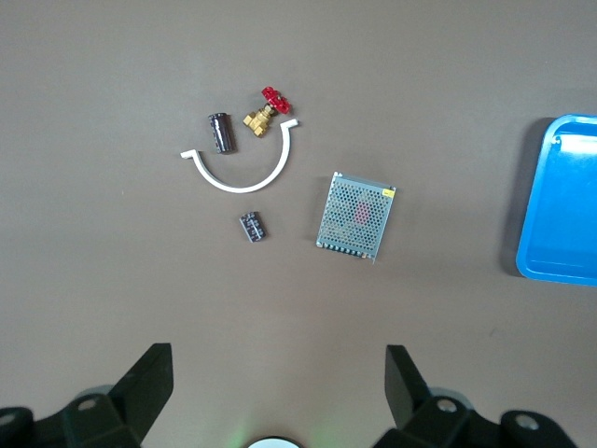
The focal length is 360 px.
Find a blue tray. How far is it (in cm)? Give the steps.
Position in the image: (558, 238)
Edges: (556, 119), (556, 281)
Size in pixels = 281 - 119 = 162 px
Real size ≈ 25.9 cm
Depth = focal length * real size / size in pixels = 360 * 25.9 / 162 = 57.6 cm
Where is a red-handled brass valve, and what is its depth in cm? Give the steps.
Position in the image: (257, 120)
Edges: (249, 127), (281, 95)
Size in pixels = sqrt((281 - 249)^2 + (127 - 95)^2) = 45 px
Real size ≈ 7.2 cm
Depth = focal length * real size / size in pixels = 360 * 7.2 / 45 = 57.6 cm
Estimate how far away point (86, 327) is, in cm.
68.9
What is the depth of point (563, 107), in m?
0.568
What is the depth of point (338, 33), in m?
0.565
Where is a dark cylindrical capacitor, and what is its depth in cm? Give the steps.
Position in the image: (218, 120)
Edges: (217, 113), (227, 152)
Size in pixels = sqrt((227 - 217)^2 + (152 - 113)^2) = 40 px
Real size ≈ 6.2 cm
Depth = focal length * real size / size in pixels = 360 * 6.2 / 40 = 55.8 cm
